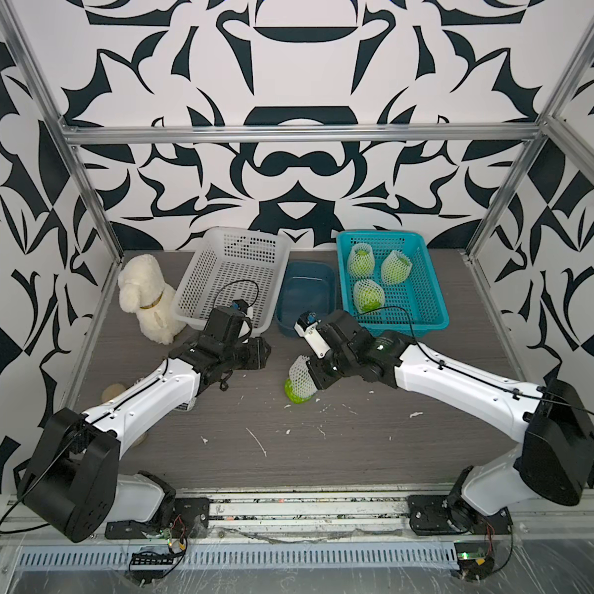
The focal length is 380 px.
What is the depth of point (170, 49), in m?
0.81
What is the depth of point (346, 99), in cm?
89.7
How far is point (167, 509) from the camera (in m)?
0.67
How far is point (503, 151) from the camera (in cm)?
99.4
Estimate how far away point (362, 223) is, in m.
1.20
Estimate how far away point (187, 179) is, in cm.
107.0
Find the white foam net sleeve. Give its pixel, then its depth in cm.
(361, 261), 110.3 cm
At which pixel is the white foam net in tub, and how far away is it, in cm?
(396, 268), 109.7 cm
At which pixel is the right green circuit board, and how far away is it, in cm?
(473, 561), 71.5 cm
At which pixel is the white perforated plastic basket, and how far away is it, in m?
(246, 267), 1.174 m
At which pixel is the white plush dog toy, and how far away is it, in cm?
(142, 291), 88.8 cm
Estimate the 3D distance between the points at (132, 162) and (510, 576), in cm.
125.6
